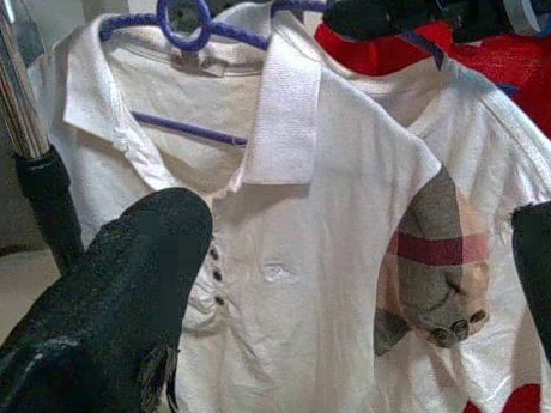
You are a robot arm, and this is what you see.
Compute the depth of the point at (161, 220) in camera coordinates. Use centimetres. 8.4 centimetres.
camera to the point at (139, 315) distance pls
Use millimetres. 73 millimetres.
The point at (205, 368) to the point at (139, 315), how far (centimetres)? 48.9 centimetres.
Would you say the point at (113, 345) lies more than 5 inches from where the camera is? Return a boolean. False
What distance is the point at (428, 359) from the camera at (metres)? 0.406 metres.
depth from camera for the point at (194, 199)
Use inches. 4.0 inches.
